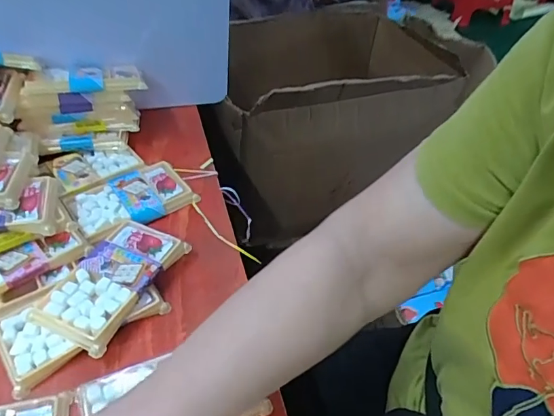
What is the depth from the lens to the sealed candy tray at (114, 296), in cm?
42.0
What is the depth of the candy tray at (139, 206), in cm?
51.1
